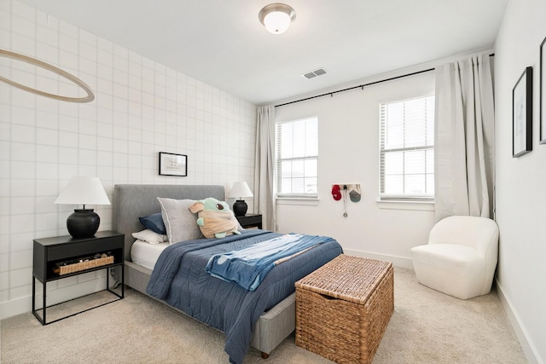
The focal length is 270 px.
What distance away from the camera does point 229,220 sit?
9.96ft

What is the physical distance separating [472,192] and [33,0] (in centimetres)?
475

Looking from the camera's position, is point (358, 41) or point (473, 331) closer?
point (473, 331)

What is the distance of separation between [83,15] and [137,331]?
9.37ft

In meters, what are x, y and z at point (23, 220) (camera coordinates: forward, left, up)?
(2.33, 2.19, -0.34)

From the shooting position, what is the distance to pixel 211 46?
3006 mm

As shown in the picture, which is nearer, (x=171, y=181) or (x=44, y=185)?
(x=44, y=185)

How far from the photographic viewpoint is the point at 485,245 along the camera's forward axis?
103 inches

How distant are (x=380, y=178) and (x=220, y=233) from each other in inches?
95.3

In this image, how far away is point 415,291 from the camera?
9.19 ft

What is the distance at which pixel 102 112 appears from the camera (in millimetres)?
2859

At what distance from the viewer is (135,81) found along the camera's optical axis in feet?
10.4

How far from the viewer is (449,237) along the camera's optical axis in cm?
299

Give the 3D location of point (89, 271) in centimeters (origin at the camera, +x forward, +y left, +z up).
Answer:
(236, 164, -80)

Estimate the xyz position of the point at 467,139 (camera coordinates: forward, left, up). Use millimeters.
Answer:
(3121, -2286, 502)

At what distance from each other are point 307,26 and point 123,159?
2.47 meters

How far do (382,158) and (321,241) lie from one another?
1.89 m

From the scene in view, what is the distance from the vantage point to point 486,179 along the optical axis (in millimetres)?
3023

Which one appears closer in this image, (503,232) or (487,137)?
(503,232)

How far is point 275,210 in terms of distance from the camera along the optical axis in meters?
4.83

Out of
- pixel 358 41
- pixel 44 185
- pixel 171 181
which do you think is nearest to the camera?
pixel 44 185

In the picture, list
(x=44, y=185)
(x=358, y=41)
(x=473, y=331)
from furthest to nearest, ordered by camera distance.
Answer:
(x=358, y=41) > (x=44, y=185) > (x=473, y=331)

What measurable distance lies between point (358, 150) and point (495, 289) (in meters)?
2.26
